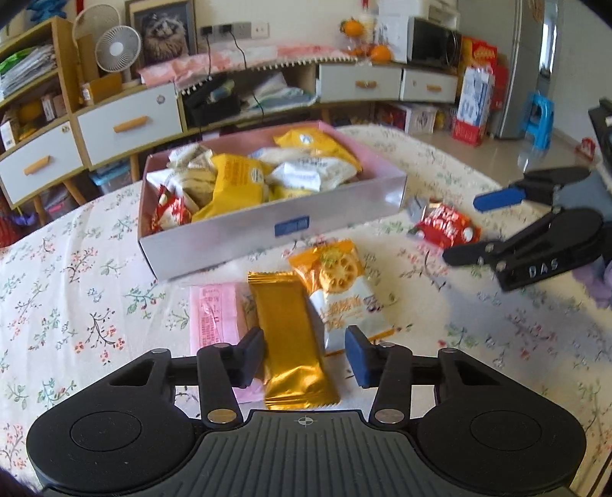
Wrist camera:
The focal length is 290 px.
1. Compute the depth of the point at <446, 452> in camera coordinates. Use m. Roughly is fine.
Seen from the camera, the point at <446, 452> lies at a depth of 0.04 m.
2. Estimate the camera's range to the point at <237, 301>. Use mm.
The point at <237, 301> lies at roughly 179 mm from the camera.
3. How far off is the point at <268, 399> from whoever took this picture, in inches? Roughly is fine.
The depth of the point at <268, 399> is 5 in.
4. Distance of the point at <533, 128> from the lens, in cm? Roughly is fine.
Seen from the camera, the point at <533, 128> lies at a depth of 163 cm.
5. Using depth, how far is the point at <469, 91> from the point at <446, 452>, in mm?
Straight-line distance, the point at <469, 91> to the point at <446, 452>: 1746 mm.
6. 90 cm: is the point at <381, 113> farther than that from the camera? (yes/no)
Yes
